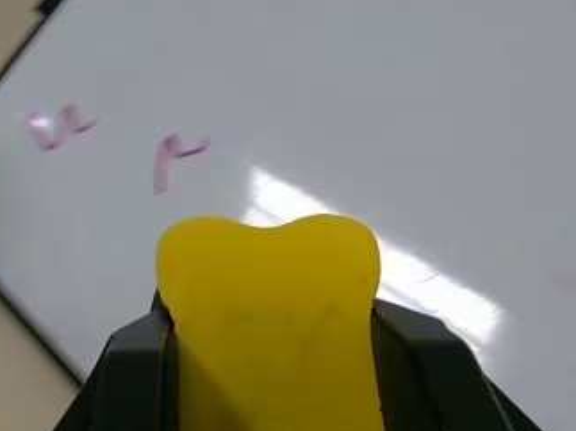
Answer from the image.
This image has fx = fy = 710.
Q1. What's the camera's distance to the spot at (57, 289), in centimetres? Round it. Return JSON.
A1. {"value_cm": 24}

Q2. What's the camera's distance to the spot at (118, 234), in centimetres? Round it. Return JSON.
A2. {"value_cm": 24}

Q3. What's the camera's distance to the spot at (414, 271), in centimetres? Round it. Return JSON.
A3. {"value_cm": 20}

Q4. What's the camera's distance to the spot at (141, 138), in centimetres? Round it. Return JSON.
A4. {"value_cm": 25}

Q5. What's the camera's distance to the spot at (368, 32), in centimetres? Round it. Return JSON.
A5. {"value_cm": 24}

